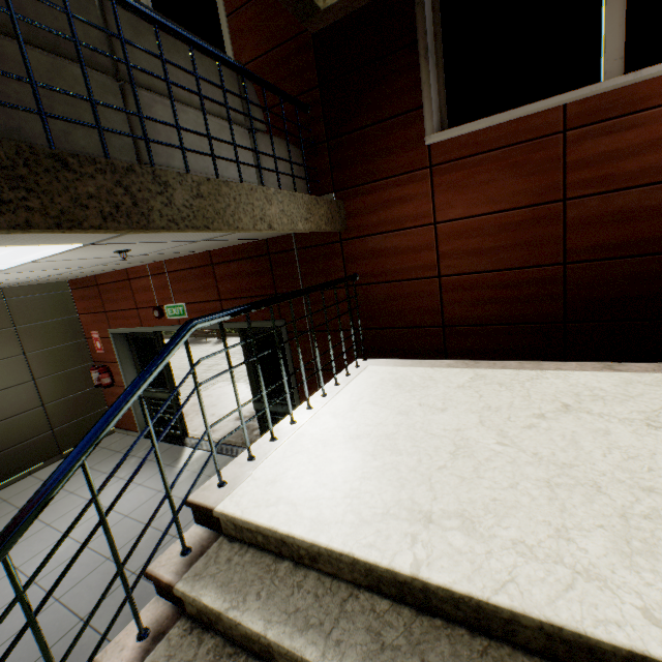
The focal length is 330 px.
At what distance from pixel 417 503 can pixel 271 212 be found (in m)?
2.08

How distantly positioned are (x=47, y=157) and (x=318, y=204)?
206cm

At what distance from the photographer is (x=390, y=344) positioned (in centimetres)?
365

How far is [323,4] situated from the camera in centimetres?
285

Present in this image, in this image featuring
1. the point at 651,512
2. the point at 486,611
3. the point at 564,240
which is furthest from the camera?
the point at 564,240

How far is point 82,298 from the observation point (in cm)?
643

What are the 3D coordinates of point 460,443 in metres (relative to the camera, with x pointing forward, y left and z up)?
(1.98, -0.78, -0.67)

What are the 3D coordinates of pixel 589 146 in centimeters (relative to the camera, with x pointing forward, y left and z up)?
(248, -194, 139)

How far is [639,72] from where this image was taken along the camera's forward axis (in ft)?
7.20

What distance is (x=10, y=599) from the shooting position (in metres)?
3.45

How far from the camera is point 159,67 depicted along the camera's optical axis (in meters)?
2.08

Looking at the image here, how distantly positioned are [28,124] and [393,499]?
7.97ft

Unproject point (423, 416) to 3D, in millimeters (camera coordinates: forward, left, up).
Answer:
(2359, -660, -608)

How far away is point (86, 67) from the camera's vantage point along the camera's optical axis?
5.65 ft

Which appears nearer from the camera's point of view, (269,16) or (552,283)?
(552,283)

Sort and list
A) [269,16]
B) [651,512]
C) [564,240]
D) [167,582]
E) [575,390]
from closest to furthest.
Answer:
[651,512], [167,582], [575,390], [564,240], [269,16]

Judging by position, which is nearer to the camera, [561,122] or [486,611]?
[486,611]

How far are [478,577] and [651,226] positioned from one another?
2767mm

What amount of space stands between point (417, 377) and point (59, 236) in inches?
111

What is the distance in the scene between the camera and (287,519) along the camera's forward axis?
1.59 m

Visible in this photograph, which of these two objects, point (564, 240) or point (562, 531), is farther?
point (564, 240)

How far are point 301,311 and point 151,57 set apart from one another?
2621mm

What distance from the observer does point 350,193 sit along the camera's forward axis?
11.2ft
